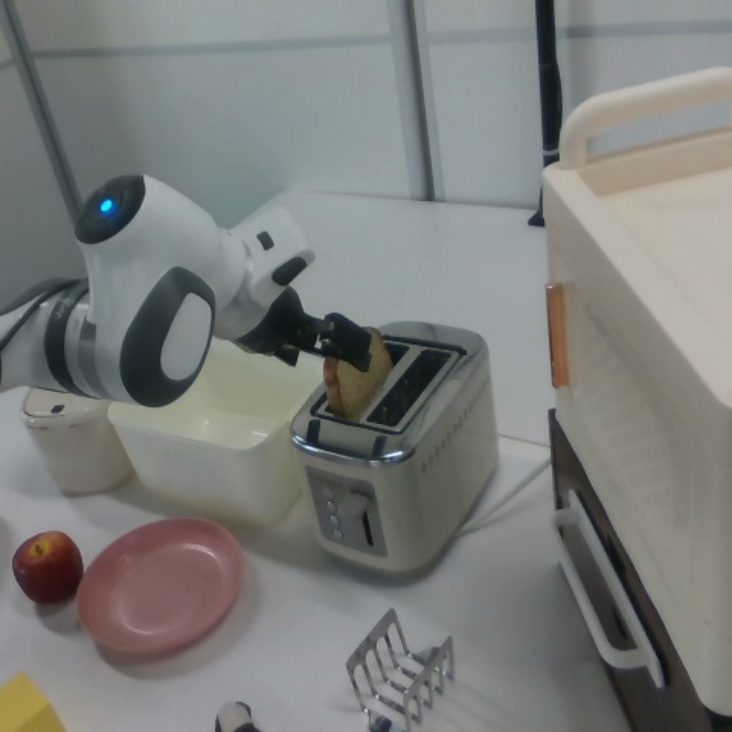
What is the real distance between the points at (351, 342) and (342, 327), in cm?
2.0
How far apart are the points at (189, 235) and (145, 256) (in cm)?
4.5
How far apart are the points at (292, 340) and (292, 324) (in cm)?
3.9
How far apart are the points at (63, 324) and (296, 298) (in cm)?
23.4
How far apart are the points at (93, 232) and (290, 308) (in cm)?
22.2
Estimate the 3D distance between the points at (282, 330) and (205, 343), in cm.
13.2
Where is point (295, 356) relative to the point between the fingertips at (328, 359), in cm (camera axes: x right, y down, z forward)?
-3.5, -0.4, 2.6
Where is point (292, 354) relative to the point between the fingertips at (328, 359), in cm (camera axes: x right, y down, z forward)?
-3.8, -0.5, 2.1
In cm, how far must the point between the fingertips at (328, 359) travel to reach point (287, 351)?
4.6
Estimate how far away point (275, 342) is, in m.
0.87
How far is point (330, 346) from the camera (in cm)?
91.0
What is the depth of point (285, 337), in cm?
87.0
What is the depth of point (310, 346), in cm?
90.5
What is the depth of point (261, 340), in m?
0.86
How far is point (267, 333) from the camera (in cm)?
85.4
